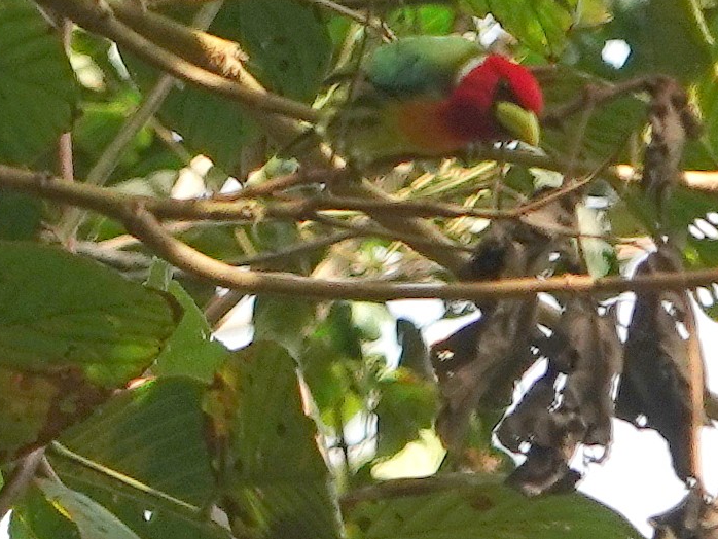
Input: Quick one: depth of the bird? (Unit: cm) Roughly is fine. Reply in plain English.
Output: The bird sits about 124 cm away.
Input: Now find how far the green leaf near <714, 242> is from the bird near <433, 102>. (Unit: cm) Roughly is fine. Reply in plain English.
Output: ~20 cm
Input: depth of the green leaf near <714, 242>
(Unit: cm) Roughly is fine. Reply in plain English.
Output: Depth: 128 cm.
